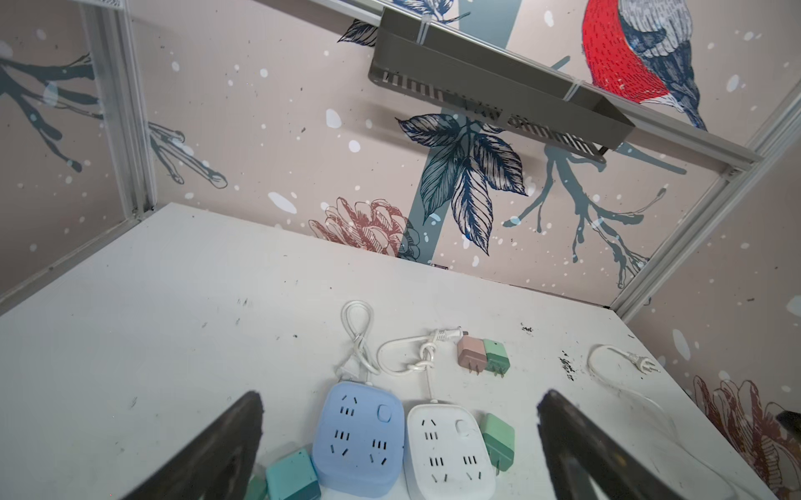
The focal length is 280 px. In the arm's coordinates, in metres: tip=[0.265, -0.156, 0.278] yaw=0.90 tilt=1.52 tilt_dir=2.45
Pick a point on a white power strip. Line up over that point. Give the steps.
White power strip: pixel (449, 469)
Going straight down, the gripper lands: below the picture
Error right in the picture ≈ 0.136 m
Error up in the picture ≈ 0.094 m
Picture right, in the arm's axes = (cos(yaw), sin(yaw)) = (cos(0.90), sin(0.90)) = (0.622, 0.783)
Picture up, in the arm's axes = (-sin(yaw), cos(yaw)) = (-0.783, 0.622)
Move = error right × picture right + error up × picture up = 0.136 × (0.622, 0.783) + 0.094 × (-0.783, 0.622) = (0.011, 0.165) m
Target = tip + move = (0.265, -0.156) + (0.011, 0.165) = (0.276, 0.009) m
Distance to move = √(0.011² + 0.165²) = 0.165 m
Lined up before the move (within 0.02 m)? 0.165 ≥ 0.02, so no
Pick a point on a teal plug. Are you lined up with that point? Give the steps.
Teal plug: pixel (293, 483)
Going straight down, the gripper lands: below the picture
Error right in the picture ≈ -0.023 m
Error up in the picture ≈ 0.067 m
Picture right, in the arm's axes = (cos(yaw), sin(yaw)) = (cos(0.90), sin(0.90)) = (0.622, 0.783)
Picture up, in the arm's axes = (-sin(yaw), cos(yaw)) = (-0.783, 0.622)
Move = error right × picture right + error up × picture up = -0.023 × (0.622, 0.783) + 0.067 × (-0.783, 0.622) = (-0.067, 0.024) m
Target = tip + move = (0.265, -0.156) + (-0.067, 0.024) = (0.198, -0.132) m
Distance to move = √((-0.067)² + 0.024²) = 0.071 m
Lined up (within 0.02 m)? 0.071 ≥ 0.02, so no
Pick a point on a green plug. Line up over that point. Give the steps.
Green plug: pixel (496, 431)
Going straight down, the gripper lands: below the picture
Error right in the picture ≈ 0.212 m
Error up in the picture ≈ 0.144 m
Picture right, in the arm's axes = (cos(yaw), sin(yaw)) = (cos(0.90), sin(0.90)) = (0.622, 0.783)
Picture up, in the arm's axes = (-sin(yaw), cos(yaw)) = (-0.783, 0.622)
Move = error right × picture right + error up × picture up = 0.212 × (0.622, 0.783) + 0.144 × (-0.783, 0.622) = (0.019, 0.256) m
Target = tip + move = (0.265, -0.156) + (0.019, 0.256) = (0.284, 0.100) m
Distance to move = √(0.019² + 0.256²) = 0.257 m
Lined up before the move (within 0.02 m)? 0.257 ≥ 0.02, so no
